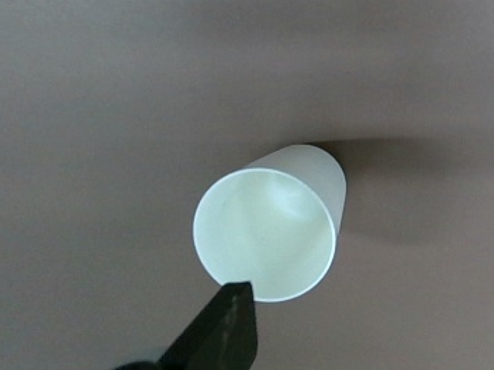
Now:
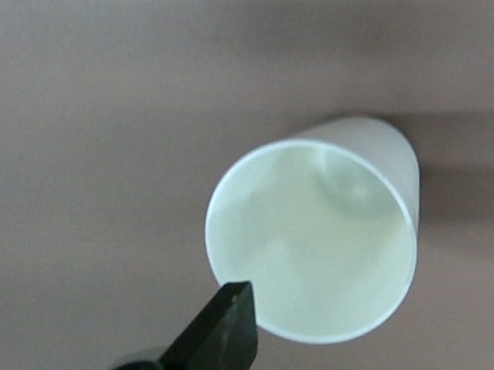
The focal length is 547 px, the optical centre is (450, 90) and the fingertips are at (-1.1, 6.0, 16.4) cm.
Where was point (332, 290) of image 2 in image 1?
[281, 270]
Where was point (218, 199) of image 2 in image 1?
[201, 211]
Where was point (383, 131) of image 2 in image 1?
[319, 157]
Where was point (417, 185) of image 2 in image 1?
[342, 193]
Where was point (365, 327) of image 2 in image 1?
[301, 291]
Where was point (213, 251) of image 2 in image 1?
[201, 252]
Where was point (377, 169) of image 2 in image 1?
[313, 189]
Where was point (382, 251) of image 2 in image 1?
[314, 241]
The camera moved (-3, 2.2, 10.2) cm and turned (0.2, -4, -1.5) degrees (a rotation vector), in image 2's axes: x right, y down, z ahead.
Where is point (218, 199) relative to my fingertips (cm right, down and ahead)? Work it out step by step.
Match in image 1: (201, 211)
Lens distortion: small
With the camera's turn undone = (201, 211) rotated by (-0.2, 4, 1.5) degrees = (243, 204)
Disparity in x = 243 - 218 = 25 px
Pixels from centre = 243 - 450 = -207 px
Depth = (focal length * move right - pixels from centre * move ahead) / disparity = (547 * (-3) - (-207) * 10.2) / 25 = (-1641 - (-2111.4)) / 25 = 470.4 / 25 = 18.8 cm
Right of the camera = (x - centre x) * depth / focal length = (218 - 450) * 18.8 / 547 = -8.0 cm
Down from the camera = (y - centre y) * depth / focal length = (199 - 90) * 18.8 / 547 = 3.7 cm
From the fingertips = (right, down, depth) - fingertips = (-8.0, 3.7, 18.8) - (-1.1, 6.0, 16.4) = (-6.9, -2.3, 2.4) cm
Is that point where the fingertips would close? no
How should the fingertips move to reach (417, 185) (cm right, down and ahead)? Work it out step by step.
Match in image 1: (342, 193)
Lens distortion: small
With the camera's turn undone = (342, 193) rotated by (-0.2, 4, 1.5) degrees = (378, 191)
Disparity in x = 378 - 417 = -39 px
Pixels from centre = 378 - 450 = -72 px
Depth = (focal length * move right - pixels from centre * move ahead) / disparity = (547 * (-3) - (-72) * 10.2) / (-39) = (-1641 - (-734.4)) / (-39) = -906.6 / (-39) = 23.2 cm
Right of the camera = (x - centre x) * depth / focal length = (417 - 450) * 23.2 / 547 = -1.4 cm
Down from the camera = (y - centre y) * depth / focal length = (185 - 90) * 23.2 / 547 = 4.0 cm
From the fingertips = (right, down, depth) - fingertips = (-1.4, 4.0, 23.2) - (-1.1, 6.0, 16.4) = (-0.3, -2.0, 6.8) cm
Is that point where the fingertips would close? no
